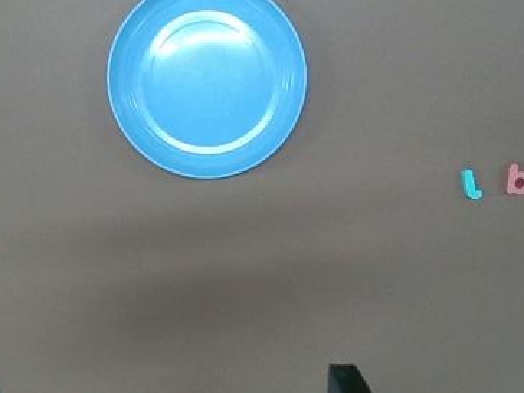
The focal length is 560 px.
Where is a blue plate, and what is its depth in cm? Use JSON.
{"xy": [206, 72], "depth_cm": 56.5}
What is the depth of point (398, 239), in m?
0.594
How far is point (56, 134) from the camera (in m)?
0.582
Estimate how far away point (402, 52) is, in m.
0.566
